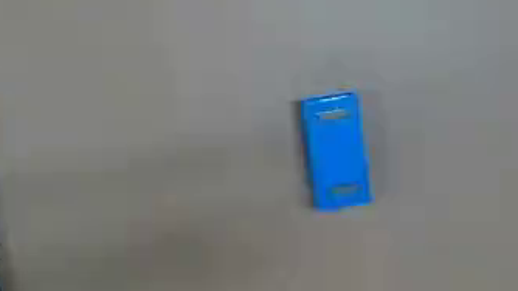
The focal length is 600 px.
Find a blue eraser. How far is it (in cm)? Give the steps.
Location: (338, 150)
Endpoints: (328, 93), (342, 208)
Size in the image = sqrt((342 - 328)**2 + (208 - 93)**2) = 116 px
Actual size ~ 11.2 cm
Distance = focal length * actual size / size in the image = 600 * 11.2 / 116 = 57.9 cm
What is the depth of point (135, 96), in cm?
59.3
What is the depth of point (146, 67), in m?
0.589
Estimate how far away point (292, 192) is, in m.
0.602
